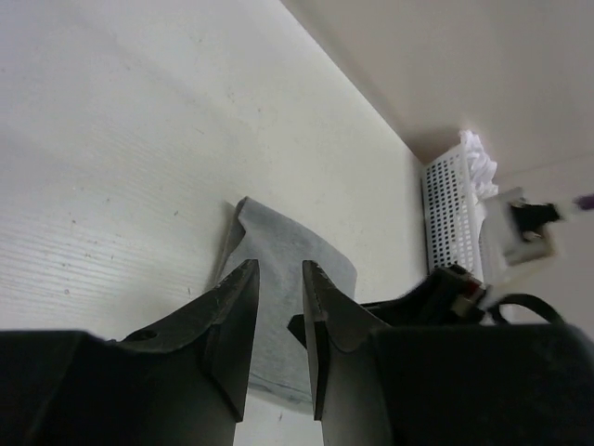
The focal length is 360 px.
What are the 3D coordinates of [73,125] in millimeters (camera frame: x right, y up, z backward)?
(-149, 71, -247)

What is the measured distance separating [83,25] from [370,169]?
1.458 ft

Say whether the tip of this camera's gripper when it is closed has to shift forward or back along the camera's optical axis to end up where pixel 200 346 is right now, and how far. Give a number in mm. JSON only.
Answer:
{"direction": "back", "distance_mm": 83}

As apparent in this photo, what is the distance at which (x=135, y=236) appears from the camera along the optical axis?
26.5 cm

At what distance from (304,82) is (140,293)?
36.4cm

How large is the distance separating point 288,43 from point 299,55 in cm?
2.4

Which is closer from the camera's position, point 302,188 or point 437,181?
point 302,188

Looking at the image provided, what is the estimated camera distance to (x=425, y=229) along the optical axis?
0.744 meters

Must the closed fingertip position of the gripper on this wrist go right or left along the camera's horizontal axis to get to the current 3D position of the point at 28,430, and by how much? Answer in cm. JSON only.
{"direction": "left", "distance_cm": 1.7}

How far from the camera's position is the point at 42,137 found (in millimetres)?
231

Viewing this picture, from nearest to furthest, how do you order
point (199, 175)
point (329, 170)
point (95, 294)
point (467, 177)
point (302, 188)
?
point (95, 294) < point (199, 175) < point (302, 188) < point (329, 170) < point (467, 177)

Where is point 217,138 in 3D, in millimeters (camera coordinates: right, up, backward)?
(-70, 86, -348)

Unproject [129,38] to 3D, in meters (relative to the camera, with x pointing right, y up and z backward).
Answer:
(-0.132, 0.156, -0.295)

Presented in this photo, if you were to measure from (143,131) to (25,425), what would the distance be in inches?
11.46

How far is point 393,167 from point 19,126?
587 millimetres

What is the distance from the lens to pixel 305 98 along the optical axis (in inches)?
19.21

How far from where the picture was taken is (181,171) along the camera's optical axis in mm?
308

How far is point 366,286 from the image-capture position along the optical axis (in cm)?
51.2

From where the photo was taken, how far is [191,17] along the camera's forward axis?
13.96 inches

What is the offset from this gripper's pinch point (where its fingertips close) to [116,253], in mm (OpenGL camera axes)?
(-117, -1, -103)

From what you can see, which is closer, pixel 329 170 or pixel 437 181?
pixel 329 170

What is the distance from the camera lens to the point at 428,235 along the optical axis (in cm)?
72.5

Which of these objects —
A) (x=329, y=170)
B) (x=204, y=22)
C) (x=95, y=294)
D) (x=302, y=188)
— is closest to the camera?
(x=95, y=294)

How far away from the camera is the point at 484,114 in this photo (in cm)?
69.7

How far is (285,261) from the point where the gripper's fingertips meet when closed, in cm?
23.0

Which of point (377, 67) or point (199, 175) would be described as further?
point (377, 67)

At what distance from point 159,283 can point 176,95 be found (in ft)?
0.550
